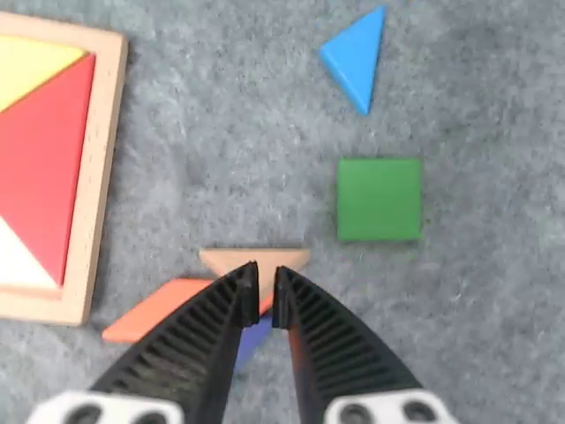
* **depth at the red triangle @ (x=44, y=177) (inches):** 6.3
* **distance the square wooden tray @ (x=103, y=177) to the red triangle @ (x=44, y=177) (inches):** 0.9
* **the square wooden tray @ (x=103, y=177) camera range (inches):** 6.5
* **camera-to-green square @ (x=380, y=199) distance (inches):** 6.8
